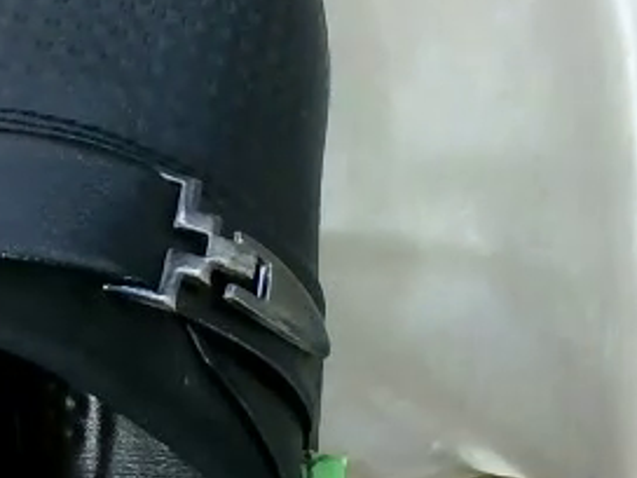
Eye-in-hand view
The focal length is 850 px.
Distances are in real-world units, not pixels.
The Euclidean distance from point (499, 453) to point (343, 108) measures 14.3 centimeters.
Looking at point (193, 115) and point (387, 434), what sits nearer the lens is point (193, 115).
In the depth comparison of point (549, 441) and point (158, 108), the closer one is point (158, 108).
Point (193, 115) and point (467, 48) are 18.5 centimeters apart.
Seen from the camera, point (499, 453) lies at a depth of 30.9 centimeters.
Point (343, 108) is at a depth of 31.7 centimeters.
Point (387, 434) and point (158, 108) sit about 23.7 centimeters from each other.
